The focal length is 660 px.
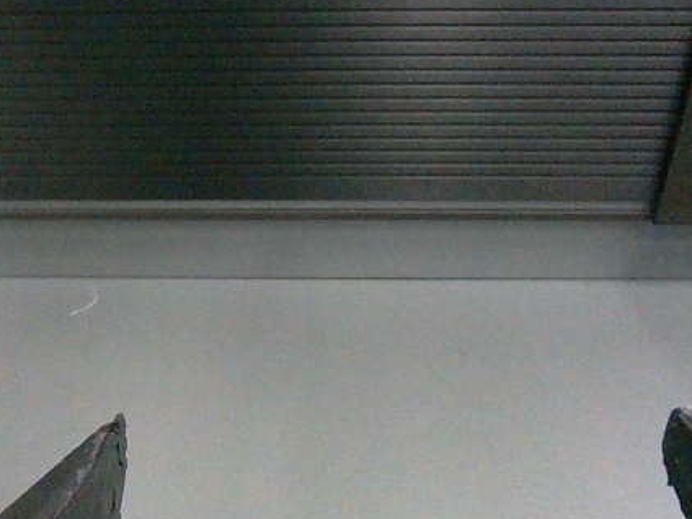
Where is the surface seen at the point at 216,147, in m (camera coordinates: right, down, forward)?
(-0.221, -0.190, 1.121)

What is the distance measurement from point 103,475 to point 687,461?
3.26 inches

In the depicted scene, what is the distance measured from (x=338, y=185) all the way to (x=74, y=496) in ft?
3.548

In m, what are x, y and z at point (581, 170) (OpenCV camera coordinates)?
(0.401, -0.151, 1.135)

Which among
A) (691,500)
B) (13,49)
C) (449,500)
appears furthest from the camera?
(13,49)

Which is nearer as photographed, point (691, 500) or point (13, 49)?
point (691, 500)

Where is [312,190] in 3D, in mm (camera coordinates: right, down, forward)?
(-59, -121, 1155)

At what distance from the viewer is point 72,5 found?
1.019 meters

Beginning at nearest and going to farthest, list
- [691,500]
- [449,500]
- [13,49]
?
[691,500] < [449,500] < [13,49]

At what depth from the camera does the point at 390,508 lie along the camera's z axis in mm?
803

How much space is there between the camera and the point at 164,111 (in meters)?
1.094

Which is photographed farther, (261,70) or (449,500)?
(261,70)

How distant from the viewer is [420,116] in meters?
1.096

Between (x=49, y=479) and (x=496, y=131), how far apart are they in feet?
3.579

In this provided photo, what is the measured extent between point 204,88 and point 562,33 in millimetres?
571

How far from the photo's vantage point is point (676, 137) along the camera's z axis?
3.602 ft

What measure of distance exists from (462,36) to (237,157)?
0.415 m

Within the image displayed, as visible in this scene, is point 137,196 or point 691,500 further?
point 137,196

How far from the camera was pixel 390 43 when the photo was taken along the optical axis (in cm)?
104.6

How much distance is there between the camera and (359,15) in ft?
3.371

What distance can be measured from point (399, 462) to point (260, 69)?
25.38 inches

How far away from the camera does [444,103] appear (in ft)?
3.565

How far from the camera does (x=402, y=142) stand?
43.96 inches
